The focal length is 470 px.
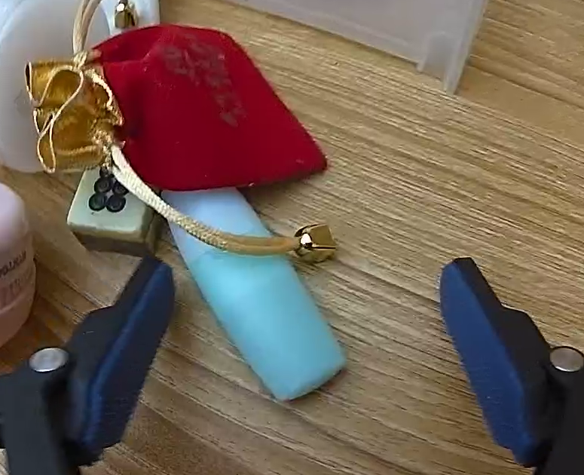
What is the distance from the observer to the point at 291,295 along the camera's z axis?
12.0 centimetres

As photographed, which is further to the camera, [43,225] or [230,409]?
[43,225]

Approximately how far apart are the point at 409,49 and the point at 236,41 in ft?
0.238

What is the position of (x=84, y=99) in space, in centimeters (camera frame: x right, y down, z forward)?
(-5.5, -3.4, 10.9)

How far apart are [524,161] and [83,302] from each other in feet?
0.511

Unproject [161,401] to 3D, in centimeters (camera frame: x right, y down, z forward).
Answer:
(-3.5, 4.6, 11.9)

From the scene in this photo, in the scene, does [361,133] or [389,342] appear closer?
[389,342]

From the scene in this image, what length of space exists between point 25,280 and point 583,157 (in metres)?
0.193

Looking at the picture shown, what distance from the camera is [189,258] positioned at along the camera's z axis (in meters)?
0.126

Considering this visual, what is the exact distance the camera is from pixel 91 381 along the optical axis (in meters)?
0.074

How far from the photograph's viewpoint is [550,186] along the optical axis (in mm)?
148

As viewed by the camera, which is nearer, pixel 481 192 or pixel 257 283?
pixel 257 283

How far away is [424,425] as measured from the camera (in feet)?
0.378

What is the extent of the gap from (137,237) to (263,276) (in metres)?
0.038

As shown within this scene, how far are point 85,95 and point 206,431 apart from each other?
0.093 meters

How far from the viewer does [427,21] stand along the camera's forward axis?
0.490 feet

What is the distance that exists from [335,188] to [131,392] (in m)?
0.091

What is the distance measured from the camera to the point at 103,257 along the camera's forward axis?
139 mm

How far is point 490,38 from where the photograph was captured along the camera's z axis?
184mm

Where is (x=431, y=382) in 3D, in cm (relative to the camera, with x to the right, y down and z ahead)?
(3.7, 4.1, 12.1)

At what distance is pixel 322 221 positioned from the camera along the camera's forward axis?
0.474 feet
